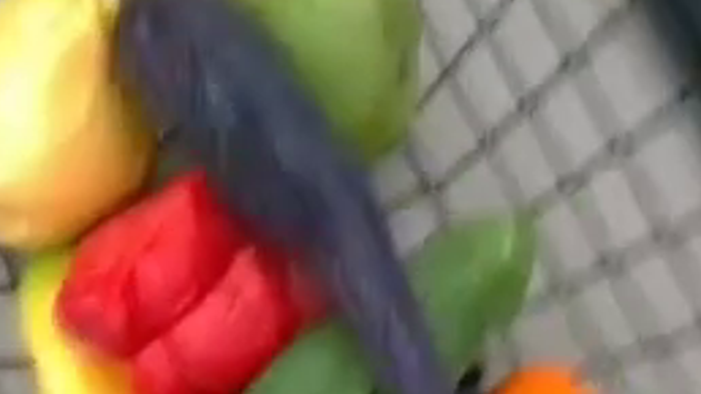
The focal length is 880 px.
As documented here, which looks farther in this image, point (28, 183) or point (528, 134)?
point (528, 134)

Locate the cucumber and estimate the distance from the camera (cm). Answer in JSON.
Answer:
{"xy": [381, 381], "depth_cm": 20.5}

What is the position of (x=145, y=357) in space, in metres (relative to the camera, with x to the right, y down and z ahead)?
(-0.053, 0.042, 0.227)

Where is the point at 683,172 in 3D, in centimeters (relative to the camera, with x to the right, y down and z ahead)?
(13.1, -0.9, 34.7)

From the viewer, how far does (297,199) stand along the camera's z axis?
0.221 m

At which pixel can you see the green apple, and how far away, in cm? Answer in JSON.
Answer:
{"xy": [327, 14], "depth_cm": 26.9}

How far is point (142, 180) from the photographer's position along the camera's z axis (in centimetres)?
26.5

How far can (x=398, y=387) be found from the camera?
202mm

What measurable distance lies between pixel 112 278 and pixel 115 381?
0.136 feet

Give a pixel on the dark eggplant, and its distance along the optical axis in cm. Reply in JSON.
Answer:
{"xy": [283, 175], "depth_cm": 22.4}

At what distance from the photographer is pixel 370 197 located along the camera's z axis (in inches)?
8.75

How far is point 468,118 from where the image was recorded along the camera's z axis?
0.330 m

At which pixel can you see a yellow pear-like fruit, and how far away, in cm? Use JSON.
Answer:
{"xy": [14, 96], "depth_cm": 24.6}

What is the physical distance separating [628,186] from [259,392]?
195 millimetres

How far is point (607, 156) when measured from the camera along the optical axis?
0.346 metres

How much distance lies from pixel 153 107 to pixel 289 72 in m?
0.040

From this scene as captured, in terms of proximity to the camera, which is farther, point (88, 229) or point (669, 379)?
point (669, 379)

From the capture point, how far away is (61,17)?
25.5cm

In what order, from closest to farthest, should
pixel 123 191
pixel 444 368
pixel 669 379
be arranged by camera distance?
1. pixel 444 368
2. pixel 123 191
3. pixel 669 379

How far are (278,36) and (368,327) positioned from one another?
3.90 inches

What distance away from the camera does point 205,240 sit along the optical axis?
23.4cm
